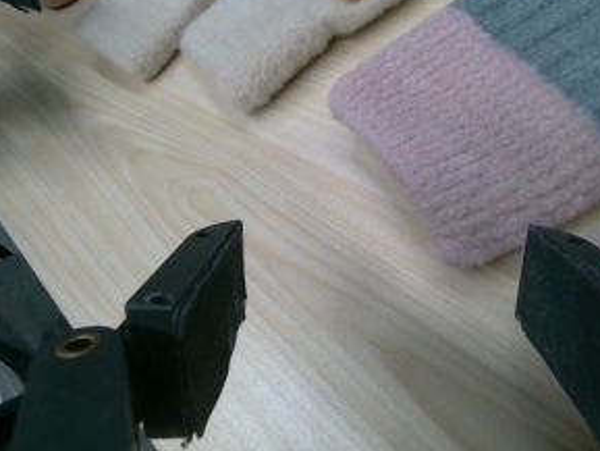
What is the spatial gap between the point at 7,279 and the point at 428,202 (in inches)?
14.41

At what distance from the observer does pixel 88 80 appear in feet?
0.913

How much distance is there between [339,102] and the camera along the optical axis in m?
0.149

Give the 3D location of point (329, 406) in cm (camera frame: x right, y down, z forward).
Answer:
(0.8, 5.0, 12.6)

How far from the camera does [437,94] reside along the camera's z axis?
5.25 inches

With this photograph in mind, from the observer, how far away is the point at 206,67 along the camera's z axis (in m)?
0.204

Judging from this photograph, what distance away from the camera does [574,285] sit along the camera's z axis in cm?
7.4

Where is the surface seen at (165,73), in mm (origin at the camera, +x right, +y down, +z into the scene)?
(-70, -80, 242)

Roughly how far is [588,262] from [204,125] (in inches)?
6.72

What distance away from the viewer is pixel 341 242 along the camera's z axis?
5.78 inches

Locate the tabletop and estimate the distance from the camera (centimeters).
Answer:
[397, 323], 12.7 centimeters

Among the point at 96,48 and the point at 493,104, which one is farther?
the point at 96,48

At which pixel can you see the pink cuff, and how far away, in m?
[480, 146], 0.120 m

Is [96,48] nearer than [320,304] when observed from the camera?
No

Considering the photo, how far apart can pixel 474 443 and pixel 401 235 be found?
60mm

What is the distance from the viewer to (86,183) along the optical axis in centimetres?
23.0

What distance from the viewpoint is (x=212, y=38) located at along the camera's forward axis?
207 mm

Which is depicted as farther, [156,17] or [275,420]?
[156,17]
